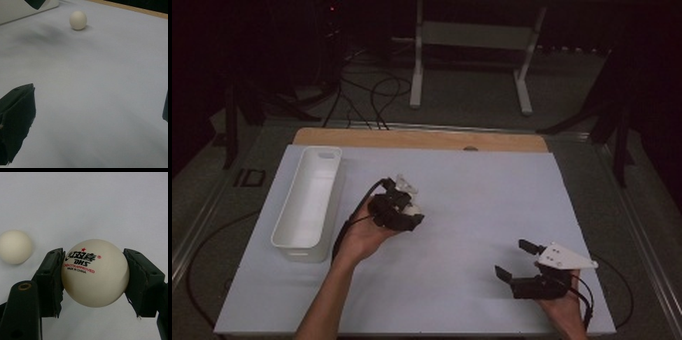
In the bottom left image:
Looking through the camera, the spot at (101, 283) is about 7.0 cm away.
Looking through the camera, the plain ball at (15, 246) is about 16.2 cm away.
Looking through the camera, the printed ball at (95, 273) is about 7.0 cm away.
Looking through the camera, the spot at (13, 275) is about 18.4 cm away.
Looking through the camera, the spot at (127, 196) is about 23.9 cm away.
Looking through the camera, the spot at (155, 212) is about 23.0 cm away.
